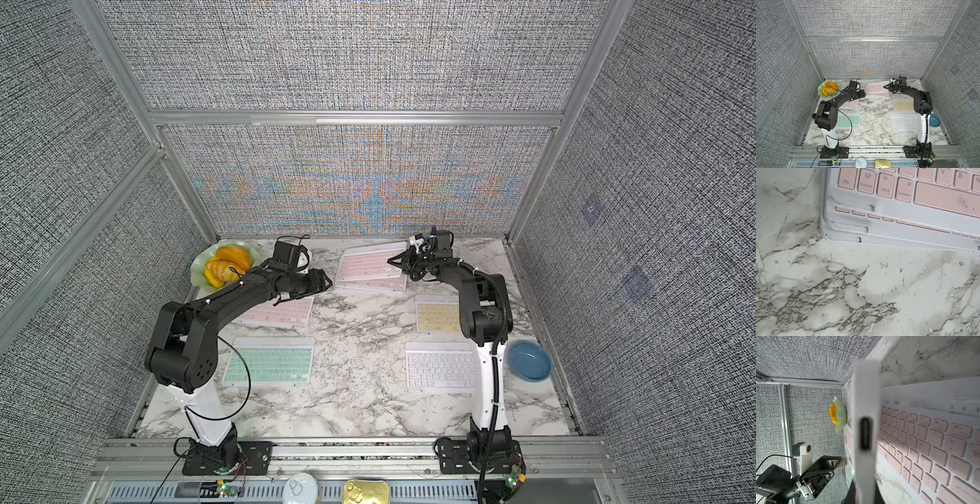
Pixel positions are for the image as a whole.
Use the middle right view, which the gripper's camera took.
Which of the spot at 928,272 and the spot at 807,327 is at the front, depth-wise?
the spot at 807,327

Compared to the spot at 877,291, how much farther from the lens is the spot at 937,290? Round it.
2 inches farther.

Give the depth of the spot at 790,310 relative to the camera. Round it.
It's about 7 inches away.

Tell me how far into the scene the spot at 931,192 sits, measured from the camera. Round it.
Maybe 8 inches.

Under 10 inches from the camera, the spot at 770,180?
Yes

